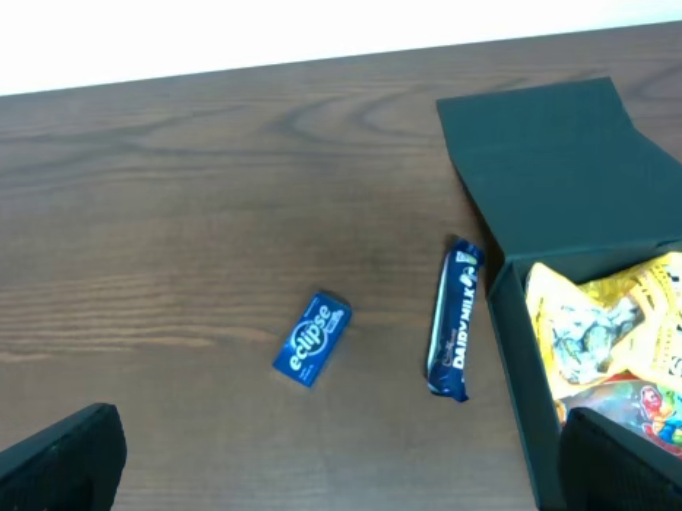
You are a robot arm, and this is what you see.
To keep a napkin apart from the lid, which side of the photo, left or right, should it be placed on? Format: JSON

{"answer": "left"}

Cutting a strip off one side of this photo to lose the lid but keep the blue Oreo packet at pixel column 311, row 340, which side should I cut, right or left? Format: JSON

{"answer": "right"}

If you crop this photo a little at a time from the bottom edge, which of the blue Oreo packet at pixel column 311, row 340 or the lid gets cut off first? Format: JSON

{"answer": "the blue Oreo packet"}

